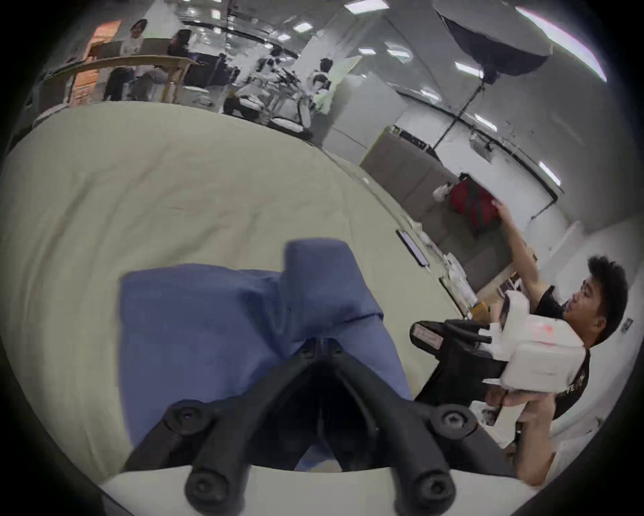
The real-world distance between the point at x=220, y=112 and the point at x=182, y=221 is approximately 3.72 m.
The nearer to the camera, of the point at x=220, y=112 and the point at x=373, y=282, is the point at x=373, y=282.
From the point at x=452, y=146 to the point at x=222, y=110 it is 6.35 m.
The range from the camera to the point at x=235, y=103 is 2.26 m.
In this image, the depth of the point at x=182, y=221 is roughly 0.20 m.
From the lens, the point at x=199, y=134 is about 0.39 m away.
